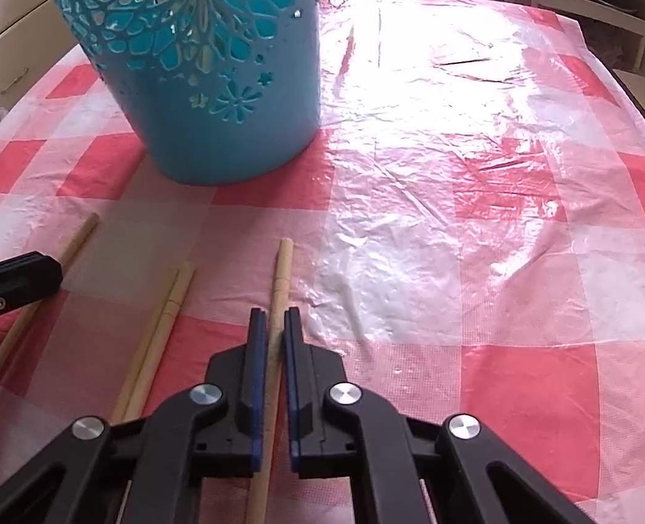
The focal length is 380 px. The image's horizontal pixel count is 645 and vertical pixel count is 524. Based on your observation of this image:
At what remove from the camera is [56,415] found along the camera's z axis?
0.113 meters

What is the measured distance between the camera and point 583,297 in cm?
12.3

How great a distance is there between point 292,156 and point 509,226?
0.348 feet

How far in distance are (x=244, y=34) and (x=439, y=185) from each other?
104 mm

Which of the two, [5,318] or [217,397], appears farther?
[5,318]

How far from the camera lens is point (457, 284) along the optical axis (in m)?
0.135

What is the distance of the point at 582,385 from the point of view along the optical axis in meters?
0.104

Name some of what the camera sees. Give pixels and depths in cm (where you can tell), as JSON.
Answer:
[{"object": "white shelf rack", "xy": [596, 10]}, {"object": "basket", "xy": [190, 20], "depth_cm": 10.1}]

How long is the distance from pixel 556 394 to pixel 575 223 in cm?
7.8

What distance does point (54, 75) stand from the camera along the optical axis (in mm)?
269

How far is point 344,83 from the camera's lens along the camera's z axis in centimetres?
21.3

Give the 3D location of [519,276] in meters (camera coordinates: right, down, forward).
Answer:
(0.077, 0.007, 0.133)

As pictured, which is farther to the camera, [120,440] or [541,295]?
[541,295]

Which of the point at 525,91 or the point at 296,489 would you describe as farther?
the point at 525,91

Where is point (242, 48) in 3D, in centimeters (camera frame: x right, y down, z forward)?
(-2.7, -7.7, 11.9)

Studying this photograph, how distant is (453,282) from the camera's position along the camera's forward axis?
0.443 feet

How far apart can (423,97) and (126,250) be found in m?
0.180

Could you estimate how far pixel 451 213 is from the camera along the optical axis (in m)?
0.153
